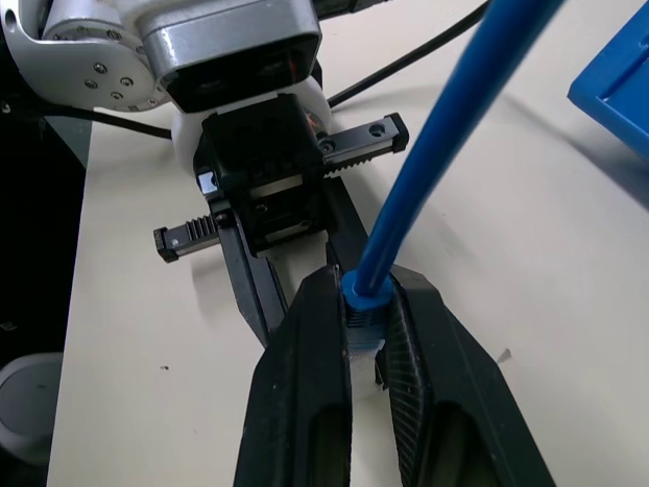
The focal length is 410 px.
Seen from the camera, of the surface at [125, 168] and the surface at [517, 312] the further one is the surface at [125, 168].
A straight line from the surface at [432, 256] to the surface at [125, 168] would be 18.0 cm long.
The photo places the surface at [305, 68] at a depth of 10.4 cm.
Along the camera's viewing axis, the surface at [432, 256] is 18.0 cm out.
The distance between the camera and the surface at [262, 252] comes out to 18.6 cm.
The depth of the surface at [211, 217] is 15.4 cm.
The surface at [303, 97] has a depth from the camera of 14.9 cm.
